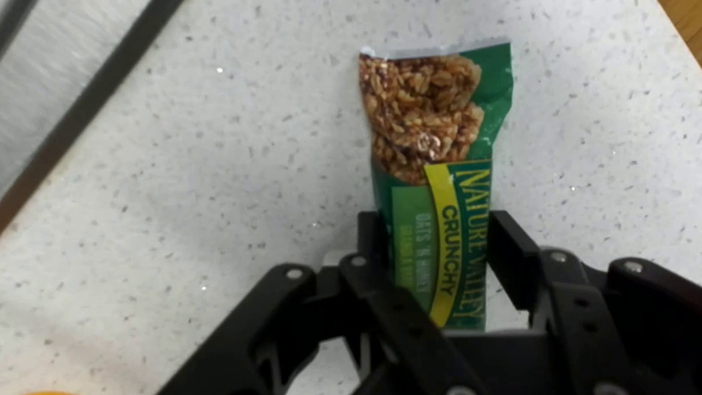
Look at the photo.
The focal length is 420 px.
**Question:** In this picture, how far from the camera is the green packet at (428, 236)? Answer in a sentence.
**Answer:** I'd say 14.7 cm.

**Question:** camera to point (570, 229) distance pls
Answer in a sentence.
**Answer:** Point (570, 229) sits about 17.6 cm away.

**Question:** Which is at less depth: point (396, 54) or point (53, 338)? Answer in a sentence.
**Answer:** Point (396, 54) is in front.

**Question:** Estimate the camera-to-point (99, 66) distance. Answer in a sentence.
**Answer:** I'd estimate 13.8 cm.

